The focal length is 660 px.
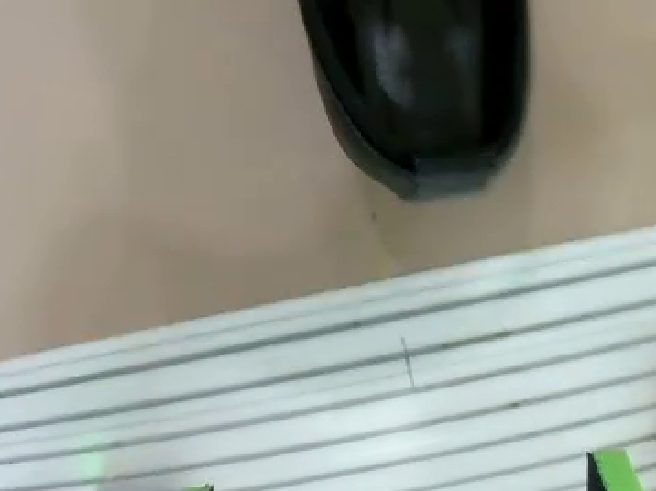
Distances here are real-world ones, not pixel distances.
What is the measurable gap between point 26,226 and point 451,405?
32.3cm

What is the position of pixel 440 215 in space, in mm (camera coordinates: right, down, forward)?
(50, -14, 293)

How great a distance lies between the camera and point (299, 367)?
0.472m

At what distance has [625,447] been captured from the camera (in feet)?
1.590

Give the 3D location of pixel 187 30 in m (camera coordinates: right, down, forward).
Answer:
(-0.061, -0.092, 0.271)

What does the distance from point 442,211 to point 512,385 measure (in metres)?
0.230

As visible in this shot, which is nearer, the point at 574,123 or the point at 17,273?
the point at 574,123

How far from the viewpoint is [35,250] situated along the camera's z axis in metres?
0.302

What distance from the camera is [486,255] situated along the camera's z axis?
0.297 metres

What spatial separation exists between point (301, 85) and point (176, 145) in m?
0.060

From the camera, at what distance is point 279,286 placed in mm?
305

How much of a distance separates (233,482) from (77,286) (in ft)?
0.865

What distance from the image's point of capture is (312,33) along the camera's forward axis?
0.190 m

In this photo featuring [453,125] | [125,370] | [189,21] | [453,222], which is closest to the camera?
[453,125]

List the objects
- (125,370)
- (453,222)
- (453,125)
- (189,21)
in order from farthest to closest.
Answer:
1. (125,370)
2. (453,222)
3. (189,21)
4. (453,125)

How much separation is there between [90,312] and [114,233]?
0.043 metres

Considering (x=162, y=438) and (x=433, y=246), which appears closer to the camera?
(x=433, y=246)

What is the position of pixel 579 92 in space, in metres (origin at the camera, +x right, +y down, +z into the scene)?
(0.109, -0.069, 0.273)

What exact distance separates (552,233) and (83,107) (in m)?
0.219

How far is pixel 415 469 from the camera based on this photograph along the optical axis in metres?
0.496

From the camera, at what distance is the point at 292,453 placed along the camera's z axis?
495 millimetres

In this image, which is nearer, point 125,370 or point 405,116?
point 405,116

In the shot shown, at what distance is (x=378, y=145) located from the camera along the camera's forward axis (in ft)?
0.640
